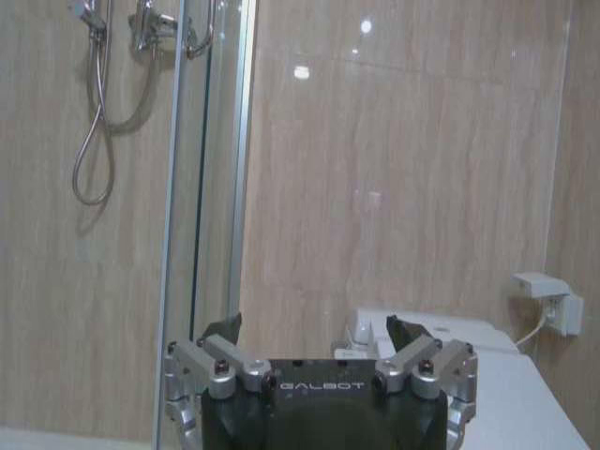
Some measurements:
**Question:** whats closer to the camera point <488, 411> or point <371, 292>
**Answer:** Point <488, 411>

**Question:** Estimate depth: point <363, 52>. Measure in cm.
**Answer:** 97.1 centimeters

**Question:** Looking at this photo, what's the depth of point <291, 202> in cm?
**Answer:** 96.1 centimeters

